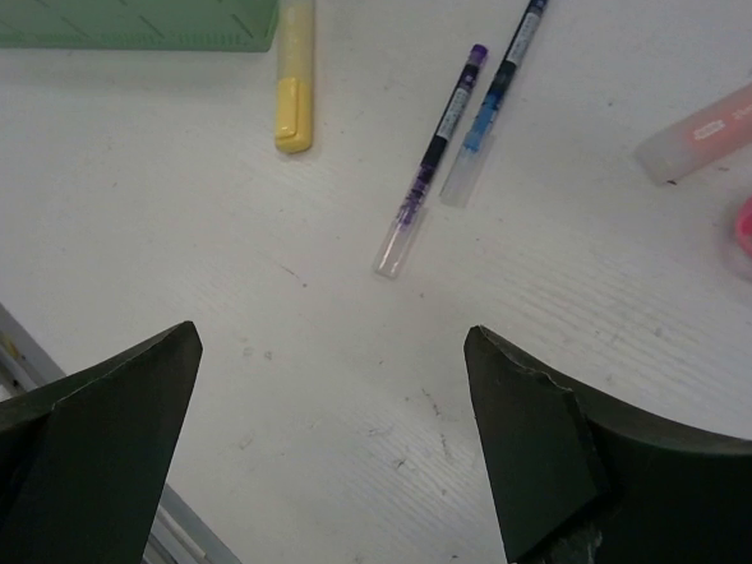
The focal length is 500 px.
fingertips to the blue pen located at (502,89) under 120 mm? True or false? false
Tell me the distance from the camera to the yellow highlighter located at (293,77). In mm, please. 318 mm
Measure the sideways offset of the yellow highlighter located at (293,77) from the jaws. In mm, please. left 33 mm
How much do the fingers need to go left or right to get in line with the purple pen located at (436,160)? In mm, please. right 52 mm
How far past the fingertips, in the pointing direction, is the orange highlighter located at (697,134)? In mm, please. 118 mm
